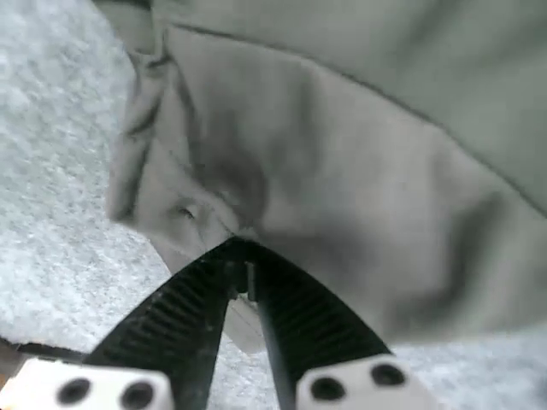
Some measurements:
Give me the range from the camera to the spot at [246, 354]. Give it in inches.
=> 7.1in
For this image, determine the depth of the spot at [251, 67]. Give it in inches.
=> 3.9in
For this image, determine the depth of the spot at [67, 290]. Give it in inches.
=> 6.8in
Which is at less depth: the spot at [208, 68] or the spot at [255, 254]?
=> the spot at [208, 68]
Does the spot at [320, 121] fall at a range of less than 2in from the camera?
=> nope
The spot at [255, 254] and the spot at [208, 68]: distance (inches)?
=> 2.3in
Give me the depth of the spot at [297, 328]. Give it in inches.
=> 3.7in
